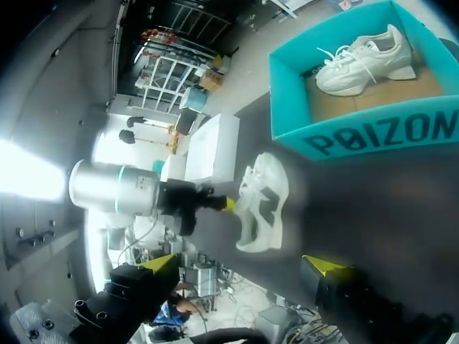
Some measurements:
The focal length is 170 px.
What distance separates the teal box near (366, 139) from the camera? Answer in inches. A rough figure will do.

The teal box near (366, 139) sits about 9 in away.

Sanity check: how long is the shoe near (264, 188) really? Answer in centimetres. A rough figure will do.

That's around 28 cm.

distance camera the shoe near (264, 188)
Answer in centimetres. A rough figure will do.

Roughly 46 cm from the viewpoint.

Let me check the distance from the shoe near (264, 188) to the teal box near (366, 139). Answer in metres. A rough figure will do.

0.29 m or so.

